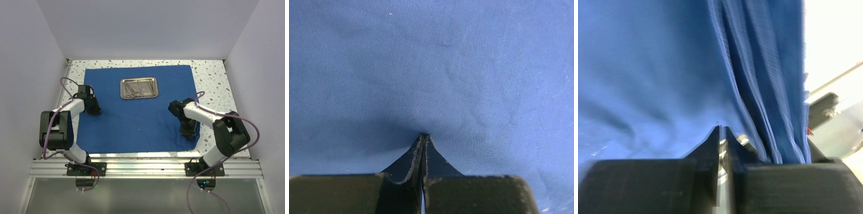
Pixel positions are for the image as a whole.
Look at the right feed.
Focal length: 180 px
### gripper axis vs the cloth at pixel x=658, y=66: inside 4 centimeters? (yes/no)
No.

### How far must the jaws travel forward to reach the level of the cloth at pixel x=658, y=66? Measure in cm.
1.7 centimeters.

